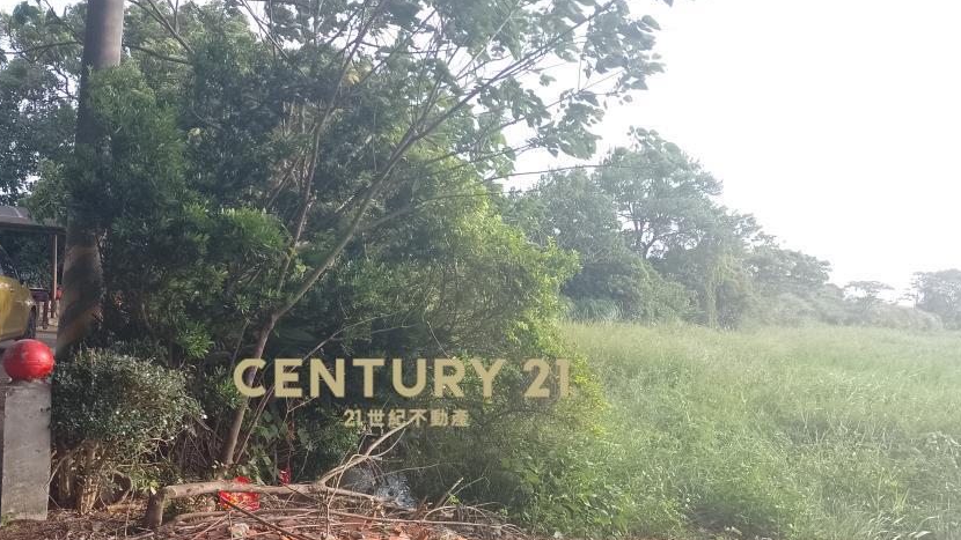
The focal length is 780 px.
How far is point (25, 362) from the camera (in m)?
4.105
